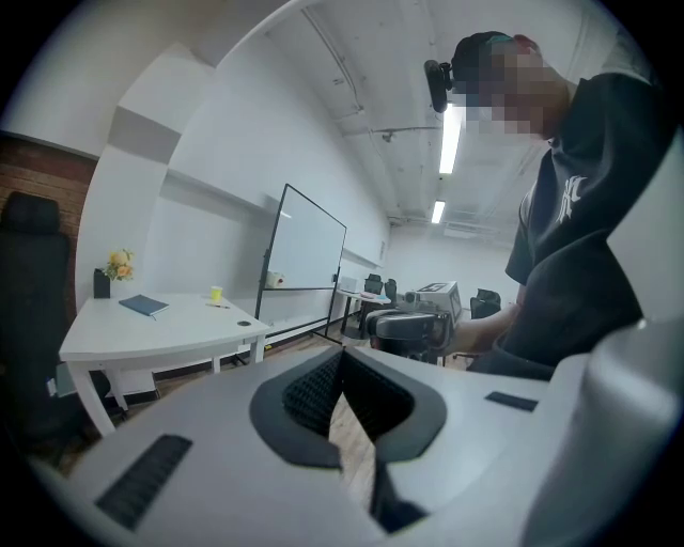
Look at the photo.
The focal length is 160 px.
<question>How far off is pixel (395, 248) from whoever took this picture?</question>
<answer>Around 5.49 m.</answer>
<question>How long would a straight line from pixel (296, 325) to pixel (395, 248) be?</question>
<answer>Around 4.49 m.</answer>
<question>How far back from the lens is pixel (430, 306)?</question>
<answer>Around 0.24 m.</answer>
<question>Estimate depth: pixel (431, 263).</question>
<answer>Around 4.91 m.</answer>
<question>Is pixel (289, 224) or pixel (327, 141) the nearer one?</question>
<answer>Pixel (289, 224).</answer>
